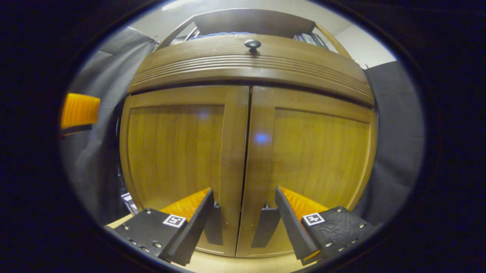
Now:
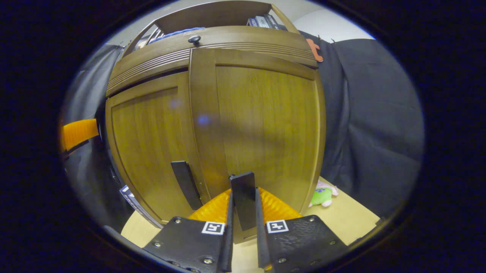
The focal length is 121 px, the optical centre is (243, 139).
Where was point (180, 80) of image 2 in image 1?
[229, 96]
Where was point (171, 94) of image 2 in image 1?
[214, 113]
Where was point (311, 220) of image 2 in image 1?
on the gripper
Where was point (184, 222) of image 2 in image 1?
on the gripper
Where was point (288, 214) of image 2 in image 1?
on the gripper
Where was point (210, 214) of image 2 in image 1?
on the gripper
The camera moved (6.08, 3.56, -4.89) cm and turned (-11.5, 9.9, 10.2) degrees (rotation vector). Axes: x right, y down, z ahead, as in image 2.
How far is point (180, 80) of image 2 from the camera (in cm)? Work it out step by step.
Match in image 1: (229, 96)
Lens distortion: too large to triangulate
Depth ≈ 17.5 cm
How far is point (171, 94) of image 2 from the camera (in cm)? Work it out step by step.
Match in image 1: (214, 113)
Lens distortion: too large to triangulate
Depth ≈ 18.0 cm
